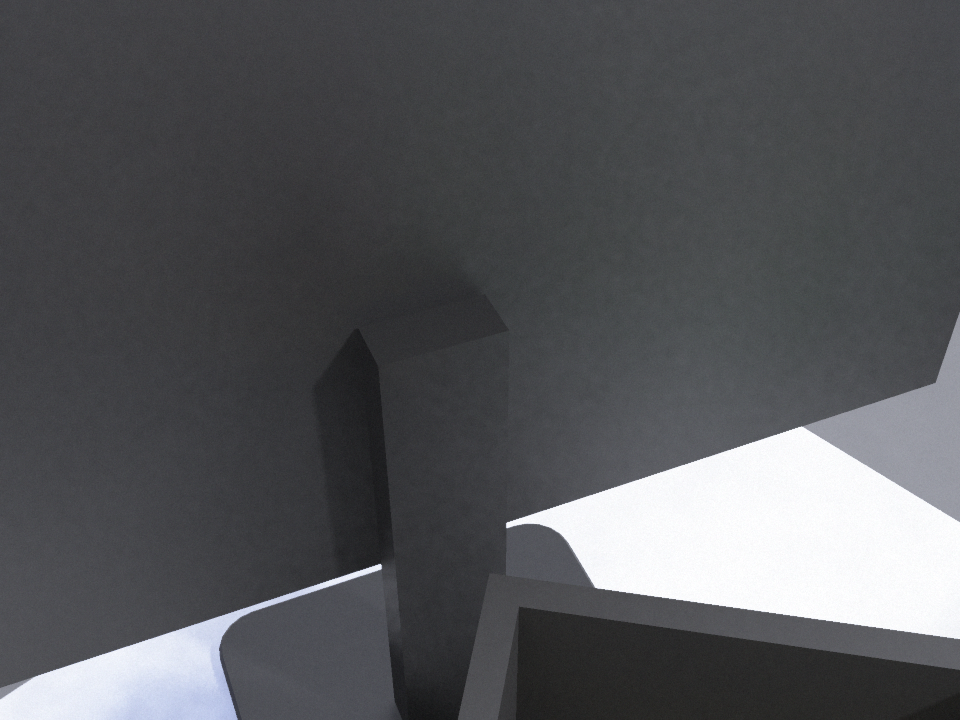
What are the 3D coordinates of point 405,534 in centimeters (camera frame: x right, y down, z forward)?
(-3.3, 7.8, 53.0)

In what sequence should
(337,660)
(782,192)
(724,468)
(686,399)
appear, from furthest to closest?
(724,468) > (337,660) > (686,399) > (782,192)

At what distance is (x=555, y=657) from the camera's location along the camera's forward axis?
466 millimetres

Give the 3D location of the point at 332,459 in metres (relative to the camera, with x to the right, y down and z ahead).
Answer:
(-0.064, 0.043, 0.521)

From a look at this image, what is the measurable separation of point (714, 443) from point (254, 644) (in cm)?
28.6

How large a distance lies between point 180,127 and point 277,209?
0.049 meters

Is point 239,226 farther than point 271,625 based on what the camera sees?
No

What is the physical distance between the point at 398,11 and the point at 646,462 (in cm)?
29.5

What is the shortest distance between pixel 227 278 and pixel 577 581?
1.169ft

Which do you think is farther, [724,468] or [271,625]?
[724,468]

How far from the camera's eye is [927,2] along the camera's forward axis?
0.489m

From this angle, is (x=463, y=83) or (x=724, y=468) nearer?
(x=463, y=83)

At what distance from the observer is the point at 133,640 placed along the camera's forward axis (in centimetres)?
54.4

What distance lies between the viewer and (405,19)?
0.401 m

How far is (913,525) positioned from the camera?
2.496 feet

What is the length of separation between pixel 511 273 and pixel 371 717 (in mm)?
288

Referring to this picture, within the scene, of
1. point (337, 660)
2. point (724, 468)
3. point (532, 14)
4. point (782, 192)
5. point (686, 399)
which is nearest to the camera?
point (532, 14)

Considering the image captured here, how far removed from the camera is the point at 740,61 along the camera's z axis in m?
0.470

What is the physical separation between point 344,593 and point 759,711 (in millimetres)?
311

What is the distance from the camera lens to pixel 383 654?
26.76 inches

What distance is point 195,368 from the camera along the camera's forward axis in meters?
0.459

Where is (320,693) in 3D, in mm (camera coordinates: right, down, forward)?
(-88, 185, 661)

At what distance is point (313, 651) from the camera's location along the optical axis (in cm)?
68.2
